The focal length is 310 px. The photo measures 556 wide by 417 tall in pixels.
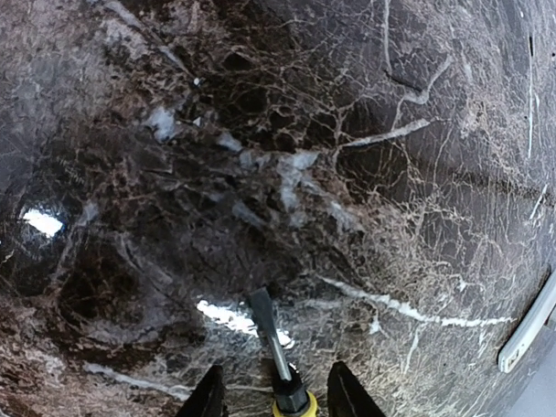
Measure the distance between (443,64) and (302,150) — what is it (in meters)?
0.078

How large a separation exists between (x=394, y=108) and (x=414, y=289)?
0.088m

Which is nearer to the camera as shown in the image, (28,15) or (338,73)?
(28,15)

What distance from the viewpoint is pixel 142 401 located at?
9.7 cm

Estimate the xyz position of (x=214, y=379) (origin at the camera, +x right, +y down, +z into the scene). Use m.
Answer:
(-0.018, 0.049, 0.080)

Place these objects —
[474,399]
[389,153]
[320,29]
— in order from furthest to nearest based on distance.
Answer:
[474,399] → [389,153] → [320,29]

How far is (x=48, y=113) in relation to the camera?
0.064m

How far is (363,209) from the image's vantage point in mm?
113

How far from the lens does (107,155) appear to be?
0.241 ft

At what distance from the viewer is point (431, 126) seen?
117 millimetres

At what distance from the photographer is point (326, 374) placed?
13.3 cm

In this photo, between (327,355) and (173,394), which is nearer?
(173,394)

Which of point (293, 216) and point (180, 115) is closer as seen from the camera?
point (180, 115)

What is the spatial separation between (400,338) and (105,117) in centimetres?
16.4

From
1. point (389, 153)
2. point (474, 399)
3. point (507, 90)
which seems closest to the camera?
point (389, 153)

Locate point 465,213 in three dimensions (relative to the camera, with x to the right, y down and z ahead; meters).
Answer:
(0.098, 0.002, 0.143)

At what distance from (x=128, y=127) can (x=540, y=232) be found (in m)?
0.310

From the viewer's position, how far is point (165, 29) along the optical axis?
7.0cm

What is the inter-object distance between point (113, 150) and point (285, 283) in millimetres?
71

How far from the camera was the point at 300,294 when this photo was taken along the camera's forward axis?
112 millimetres

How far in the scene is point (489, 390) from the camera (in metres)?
0.299

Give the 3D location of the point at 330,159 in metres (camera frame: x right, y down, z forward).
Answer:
(0.017, -0.016, 0.101)

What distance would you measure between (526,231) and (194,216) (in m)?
0.243
